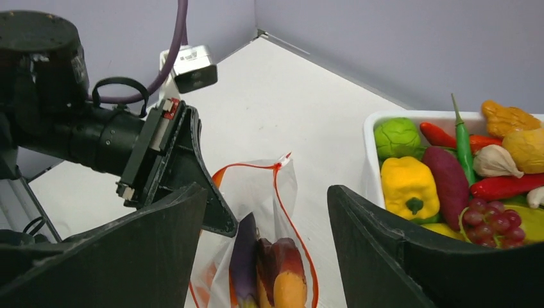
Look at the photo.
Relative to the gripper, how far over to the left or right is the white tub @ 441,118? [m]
Centering the tool tip on the white tub @ 441,118 calls for a sideways translation of 0.272 metres to the right.
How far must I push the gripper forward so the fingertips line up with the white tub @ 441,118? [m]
The gripper's remaining advance to be level with the white tub @ 441,118 is 0.238 metres.
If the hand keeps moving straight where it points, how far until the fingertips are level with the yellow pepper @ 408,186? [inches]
Along where the gripper points, the separation between its tips and the yellow pepper @ 408,186 is 4.3 inches.
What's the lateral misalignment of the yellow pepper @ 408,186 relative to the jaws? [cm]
Lining my fingers up with the yellow pepper @ 408,186 takes a sideways move of 17.7 centimetres to the right.
